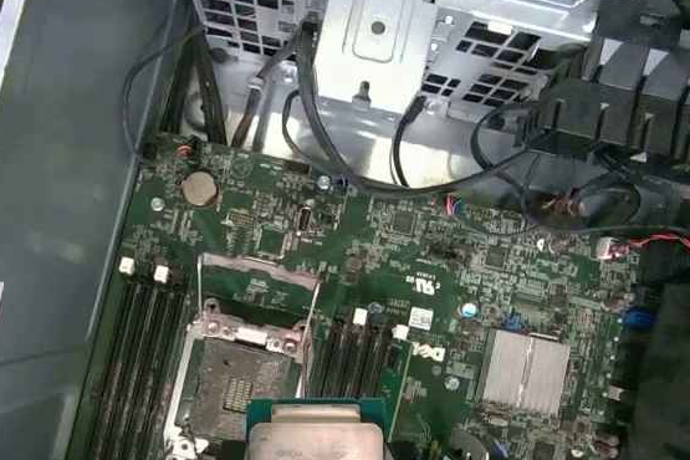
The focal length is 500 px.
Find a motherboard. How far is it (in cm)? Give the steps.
Position in the image: (265, 281)
Opposite edges: (102, 313), (617, 429)
Size in pixels = √((617 − 102)² + (429 − 313)²) = 528 px
True size ≈ 31.1 cm
Distance = focal length × true size ÷ size in pixels = 500 × 31.1 ÷ 528 = 29.5 cm
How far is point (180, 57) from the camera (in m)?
0.316
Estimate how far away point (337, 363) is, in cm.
28.6
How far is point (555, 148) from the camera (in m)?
0.241
